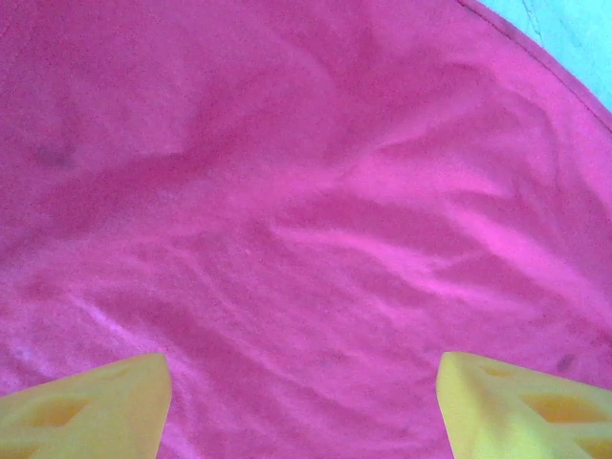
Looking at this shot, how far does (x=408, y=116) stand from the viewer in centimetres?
17.2

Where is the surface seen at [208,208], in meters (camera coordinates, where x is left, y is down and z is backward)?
(0.038, -0.009, -0.156)

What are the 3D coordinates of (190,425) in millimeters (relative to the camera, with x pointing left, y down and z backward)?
(50, 88, -169)

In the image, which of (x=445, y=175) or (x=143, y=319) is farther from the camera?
(x=445, y=175)

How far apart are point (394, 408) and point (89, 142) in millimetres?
188

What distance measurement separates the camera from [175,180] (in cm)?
15.0

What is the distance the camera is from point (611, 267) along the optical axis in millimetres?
225

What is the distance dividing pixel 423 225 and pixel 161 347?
133mm

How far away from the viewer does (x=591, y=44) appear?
192 mm

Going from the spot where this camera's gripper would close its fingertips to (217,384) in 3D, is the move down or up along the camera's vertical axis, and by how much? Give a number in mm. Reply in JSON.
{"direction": "down", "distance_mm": 35}

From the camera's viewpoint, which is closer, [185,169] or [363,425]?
[185,169]

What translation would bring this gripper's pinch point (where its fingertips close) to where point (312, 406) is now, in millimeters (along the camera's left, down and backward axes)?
(-5, 51, -91)

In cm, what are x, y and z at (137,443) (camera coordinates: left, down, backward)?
(3.4, 4.4, -7.6)

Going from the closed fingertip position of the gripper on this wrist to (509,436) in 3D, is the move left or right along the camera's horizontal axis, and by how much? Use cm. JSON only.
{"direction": "right", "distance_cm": 3.5}

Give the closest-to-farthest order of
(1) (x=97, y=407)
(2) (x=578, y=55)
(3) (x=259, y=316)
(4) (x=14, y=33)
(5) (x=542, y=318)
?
1. (1) (x=97, y=407)
2. (4) (x=14, y=33)
3. (3) (x=259, y=316)
4. (2) (x=578, y=55)
5. (5) (x=542, y=318)

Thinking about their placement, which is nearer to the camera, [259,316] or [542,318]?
[259,316]

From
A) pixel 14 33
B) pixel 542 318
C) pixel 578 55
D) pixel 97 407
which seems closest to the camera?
pixel 97 407

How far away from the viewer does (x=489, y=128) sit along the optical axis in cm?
18.5

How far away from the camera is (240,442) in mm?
176

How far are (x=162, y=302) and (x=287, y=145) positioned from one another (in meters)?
0.09

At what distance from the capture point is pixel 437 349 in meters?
0.20

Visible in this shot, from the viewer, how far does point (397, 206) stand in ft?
0.59

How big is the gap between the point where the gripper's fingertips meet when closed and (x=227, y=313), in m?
0.08

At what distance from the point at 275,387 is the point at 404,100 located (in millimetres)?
146

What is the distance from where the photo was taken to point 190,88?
14.6cm

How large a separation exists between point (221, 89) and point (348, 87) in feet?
0.18

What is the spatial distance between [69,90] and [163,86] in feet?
0.11
